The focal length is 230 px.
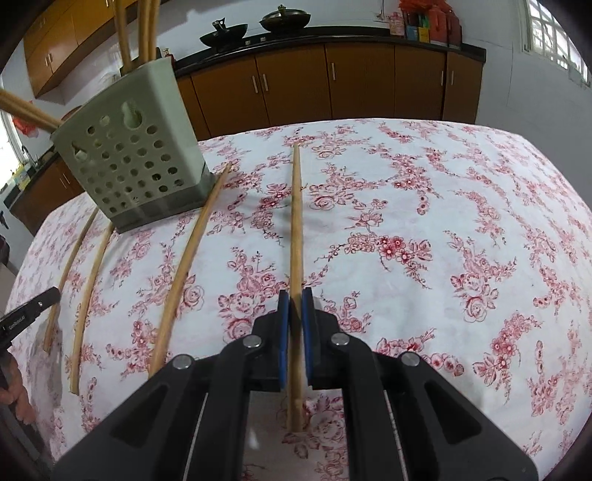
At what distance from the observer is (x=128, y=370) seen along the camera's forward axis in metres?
0.108

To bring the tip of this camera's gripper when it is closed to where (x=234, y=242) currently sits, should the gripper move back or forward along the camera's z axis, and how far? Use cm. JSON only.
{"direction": "forward", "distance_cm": 4.0}

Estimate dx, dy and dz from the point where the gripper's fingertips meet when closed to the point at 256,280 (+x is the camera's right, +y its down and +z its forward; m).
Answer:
(-0.026, -0.011, 0.017)

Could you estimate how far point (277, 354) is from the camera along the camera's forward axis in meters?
0.072

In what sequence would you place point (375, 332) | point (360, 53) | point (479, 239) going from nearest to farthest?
1. point (375, 332)
2. point (479, 239)
3. point (360, 53)

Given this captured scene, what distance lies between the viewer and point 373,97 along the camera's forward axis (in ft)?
3.660

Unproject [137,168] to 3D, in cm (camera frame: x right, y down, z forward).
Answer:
(-14.1, -6.6, 15.9)

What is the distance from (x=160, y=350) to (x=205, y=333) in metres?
0.036

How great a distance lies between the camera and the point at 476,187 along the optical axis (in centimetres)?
17.7

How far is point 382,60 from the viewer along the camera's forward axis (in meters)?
0.919

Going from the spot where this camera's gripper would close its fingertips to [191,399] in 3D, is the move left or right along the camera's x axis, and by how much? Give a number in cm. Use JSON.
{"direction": "left", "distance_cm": 3.2}

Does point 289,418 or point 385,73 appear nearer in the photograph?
point 289,418

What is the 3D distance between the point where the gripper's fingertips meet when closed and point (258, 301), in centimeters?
2.5

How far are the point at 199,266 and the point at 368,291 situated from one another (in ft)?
0.392

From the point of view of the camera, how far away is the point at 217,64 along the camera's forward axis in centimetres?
90.7

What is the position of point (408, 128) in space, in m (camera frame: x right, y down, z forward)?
(0.162, -0.162, 0.268)

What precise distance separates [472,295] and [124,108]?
0.925 ft

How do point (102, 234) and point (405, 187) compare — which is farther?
point (102, 234)

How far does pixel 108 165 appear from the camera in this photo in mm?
146

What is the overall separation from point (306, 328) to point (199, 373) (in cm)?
4.5

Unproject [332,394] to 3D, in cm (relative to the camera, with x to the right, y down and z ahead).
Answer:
(1.9, 7.7, 9.6)

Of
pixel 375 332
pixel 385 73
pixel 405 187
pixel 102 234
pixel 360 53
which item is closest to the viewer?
pixel 375 332

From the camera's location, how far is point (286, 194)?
7.81 inches

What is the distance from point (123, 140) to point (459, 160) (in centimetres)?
35.0

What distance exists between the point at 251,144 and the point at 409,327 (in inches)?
10.74

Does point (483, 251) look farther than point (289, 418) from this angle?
Yes

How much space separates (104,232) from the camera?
0.703ft
